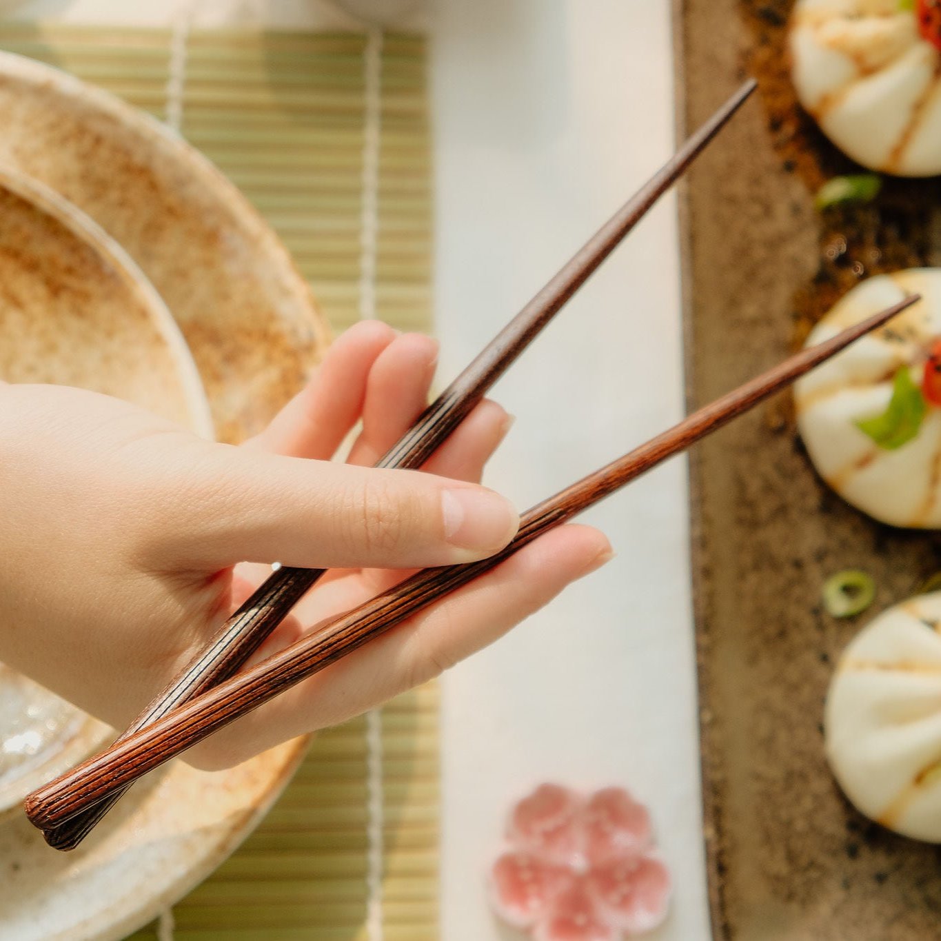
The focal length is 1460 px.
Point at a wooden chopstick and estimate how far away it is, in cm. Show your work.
Pixel: (394, 605)
Endpoints: (32, 816), (915, 296)
Size in the image = √((915 - 32)² + (816 - 296)²) = 1025 px
Physical size ≈ 22.0 cm
Distance from the camera = focal length · physical size / size in the image = 1460 · 22.0 / 1025 = 31.3 cm
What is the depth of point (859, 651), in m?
0.440
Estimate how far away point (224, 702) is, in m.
0.303
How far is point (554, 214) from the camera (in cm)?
47.1
